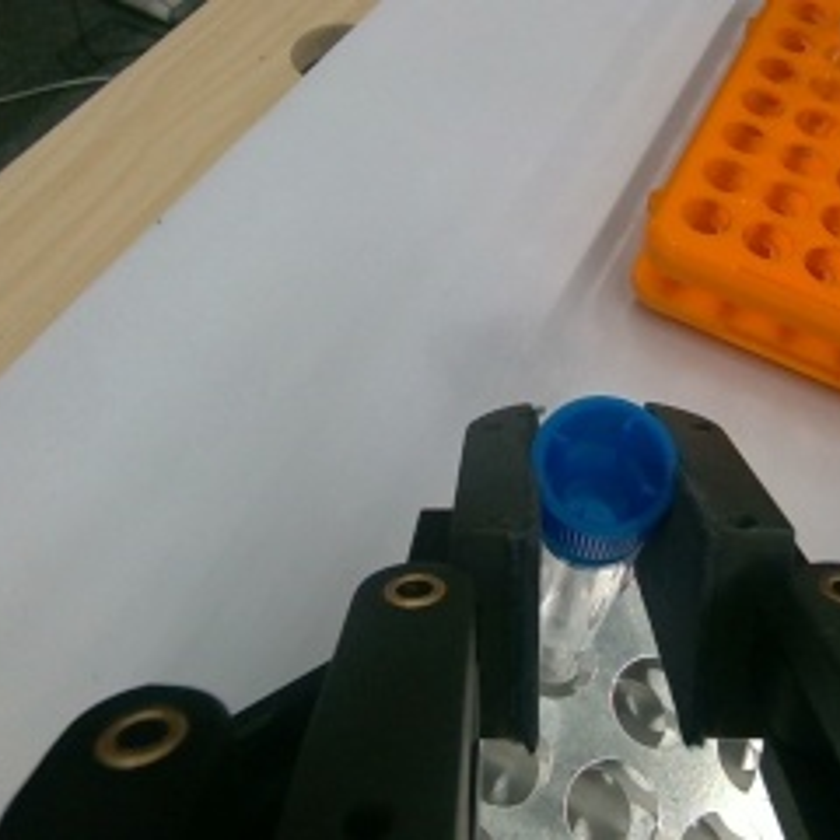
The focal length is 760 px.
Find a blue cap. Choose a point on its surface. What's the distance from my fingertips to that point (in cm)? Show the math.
Where the fingertips would meet: at (583, 470), depth ≈ 11.4 cm
Blue cap: at (603, 446), depth ≈ 9.9 cm
Forward = object depth − fingertip depth = 9.9 − 11.4 = -1.5 cm
Right of the fingertips ≈ 0.1 cm
Down from the fingertips ≈ -0.4 cm
Straight-line distance = √(forward² + right² + down²) = √((-1.5)² + 0.1² + (-0.4)²) = 1.6 cm
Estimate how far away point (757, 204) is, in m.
0.266
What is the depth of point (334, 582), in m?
0.243
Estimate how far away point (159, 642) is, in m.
0.232
